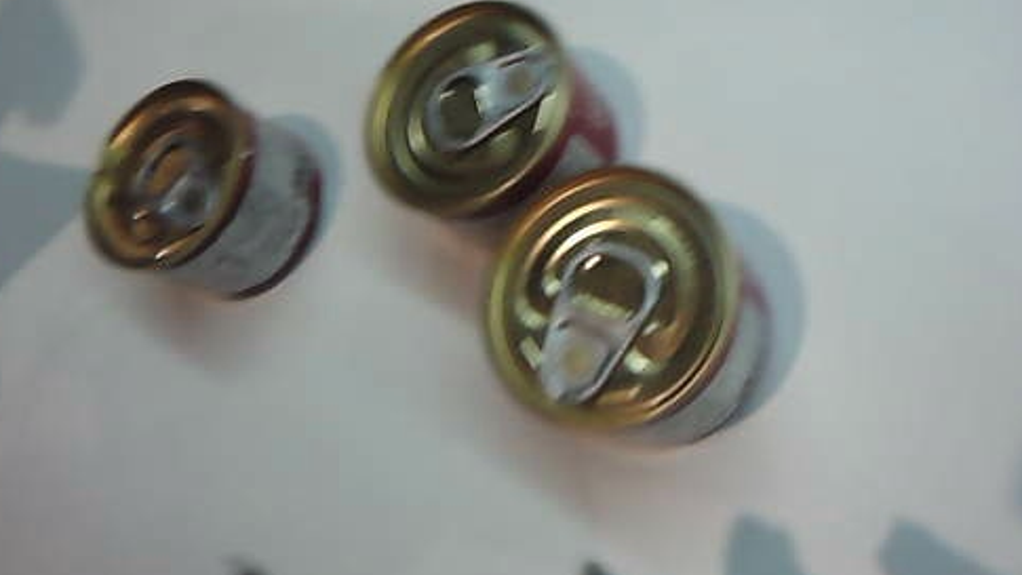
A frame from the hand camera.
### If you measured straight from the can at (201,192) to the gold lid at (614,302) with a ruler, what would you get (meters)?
0.122 meters.

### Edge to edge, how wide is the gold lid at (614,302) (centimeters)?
5.2 centimeters.

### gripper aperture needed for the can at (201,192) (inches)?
2.5 inches.

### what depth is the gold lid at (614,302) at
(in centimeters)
19.3 centimeters.

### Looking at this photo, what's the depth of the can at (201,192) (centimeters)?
25.5 centimeters.

